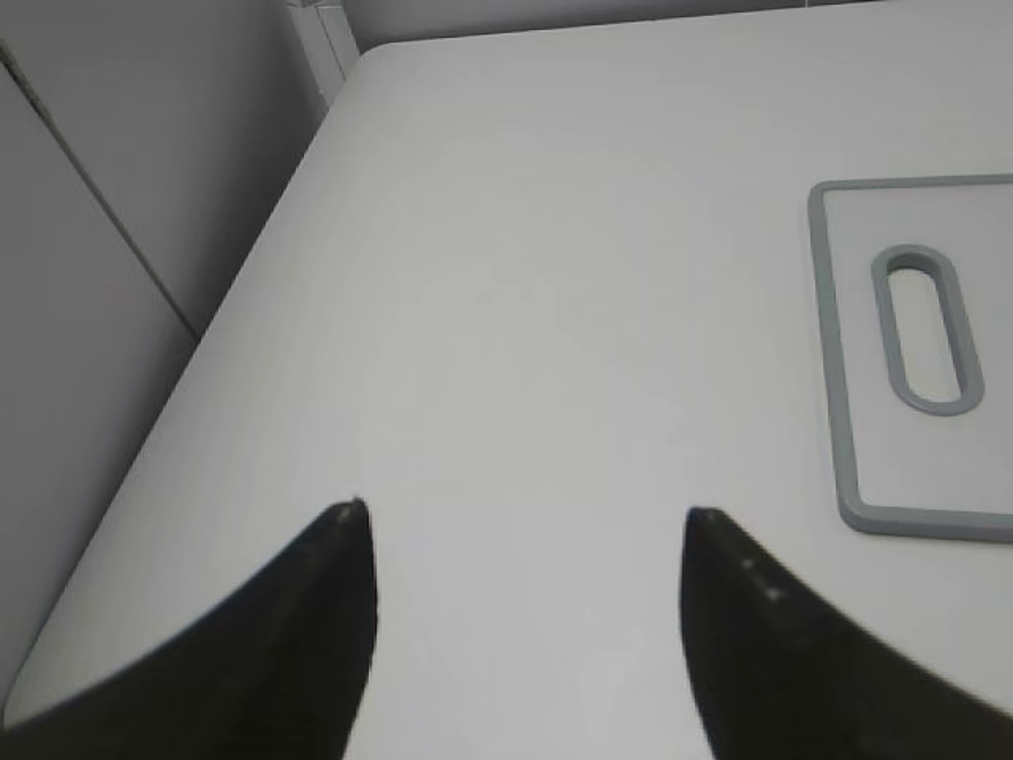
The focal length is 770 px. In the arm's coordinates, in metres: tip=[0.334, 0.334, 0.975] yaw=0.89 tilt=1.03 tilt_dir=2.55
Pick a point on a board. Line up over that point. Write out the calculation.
Board: pixel (846, 396)
Going straight down, the gripper lands: below the image
Gap right in the image: about 0.128 m
Gap up in the image: about 0.168 m
Image right, in the arm's axes = (cos(yaw), sin(yaw)) = (cos(0.89), sin(0.89)) = (0.629, 0.777)
Image up, in the arm's axes = (-sin(yaw), cos(yaw)) = (-0.777, 0.629)
Move = gap right * image right + gap up * image up = 0.128 * (0.629, 0.777) + 0.168 * (-0.777, 0.629) = (-0.050, 0.205) m
Target = tip + move = (0.334, 0.334) + (-0.050, 0.205) = (0.284, 0.539) m
Length of the move = sqrt((-0.050)^2 + 0.205^2) = 0.211 m
Lined up already (within 0.02 m)? 0.211 >= 0.02, so no
